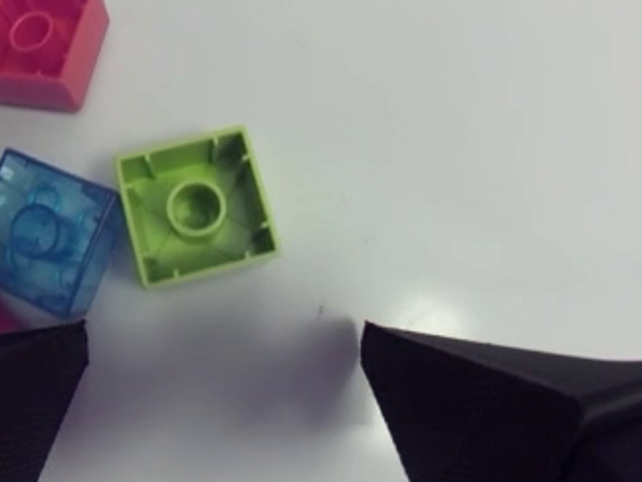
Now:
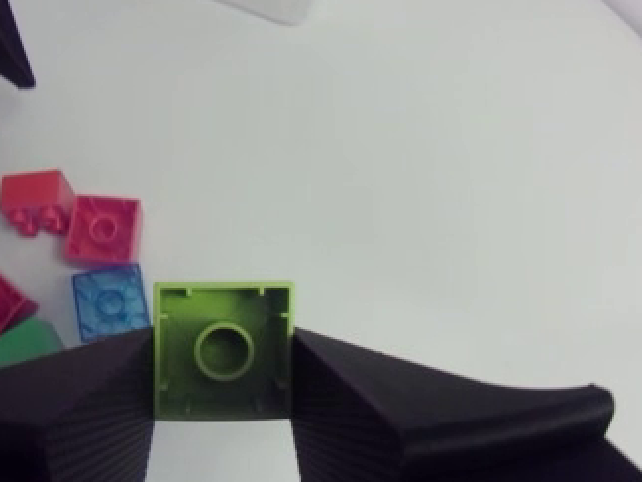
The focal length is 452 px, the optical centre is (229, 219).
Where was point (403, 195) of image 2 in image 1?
[495, 15]
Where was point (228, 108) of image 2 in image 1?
out of view
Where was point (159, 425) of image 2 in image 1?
[126, 365]
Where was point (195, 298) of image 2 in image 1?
moved
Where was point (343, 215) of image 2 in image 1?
[420, 26]
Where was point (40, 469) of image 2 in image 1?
on the gripper
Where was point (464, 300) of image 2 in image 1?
[585, 171]
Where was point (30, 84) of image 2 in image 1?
out of view
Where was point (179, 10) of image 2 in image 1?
out of view
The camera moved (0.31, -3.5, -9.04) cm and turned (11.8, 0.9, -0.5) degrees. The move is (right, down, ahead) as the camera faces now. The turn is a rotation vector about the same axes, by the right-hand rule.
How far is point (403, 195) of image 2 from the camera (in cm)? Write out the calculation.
Match in image 1: (495, 15)
Lens distortion: too large to triangulate
Depth by eye ≈ 24.8 cm
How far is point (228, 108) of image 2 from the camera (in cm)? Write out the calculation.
Match in image 1: out of view, so can't triangulate
Depth by eye ≈ 26.0 cm
